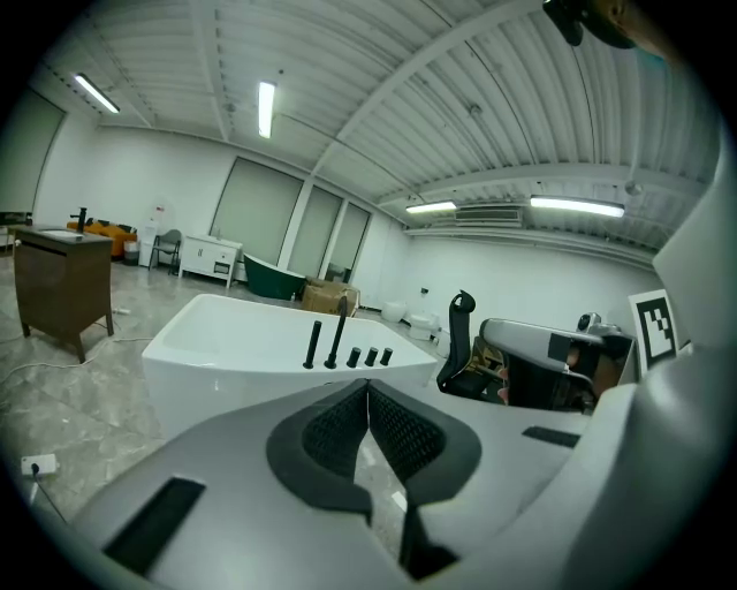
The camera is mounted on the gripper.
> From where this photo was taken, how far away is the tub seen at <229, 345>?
Seen from the camera, the tub seen at <229, 345> lies at a depth of 98 centimeters.
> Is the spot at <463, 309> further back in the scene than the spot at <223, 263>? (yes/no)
no
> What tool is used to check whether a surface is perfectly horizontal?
A spirit level
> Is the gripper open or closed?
Closed, with fingertips touching
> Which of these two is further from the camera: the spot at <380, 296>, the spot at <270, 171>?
As for the spot at <380, 296> and the spot at <270, 171>, the farther away is the spot at <380, 296>.
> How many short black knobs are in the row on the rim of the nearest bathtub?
There are three short black knobs.
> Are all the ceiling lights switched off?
No, they are on
